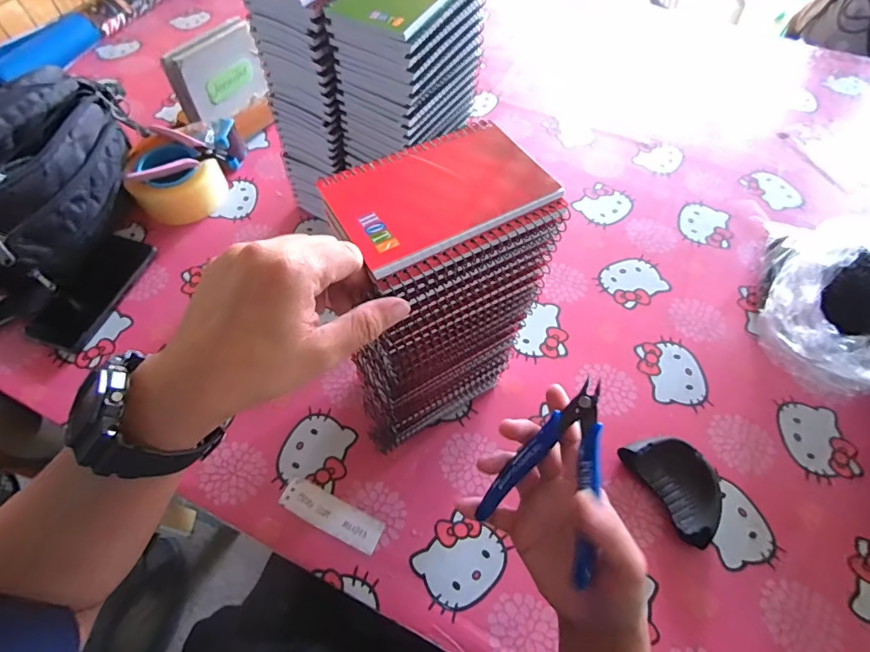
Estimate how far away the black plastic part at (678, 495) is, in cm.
45.0
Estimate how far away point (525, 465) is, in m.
0.287
